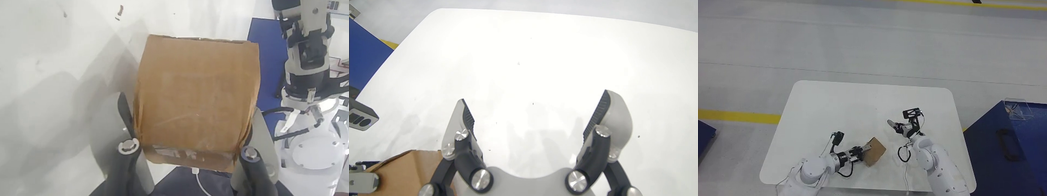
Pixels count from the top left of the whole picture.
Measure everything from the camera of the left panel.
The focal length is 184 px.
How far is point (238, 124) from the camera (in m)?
0.106
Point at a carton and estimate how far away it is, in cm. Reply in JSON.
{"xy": [196, 99], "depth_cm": 11.0}
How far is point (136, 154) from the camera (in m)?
0.089
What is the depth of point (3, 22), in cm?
7.8
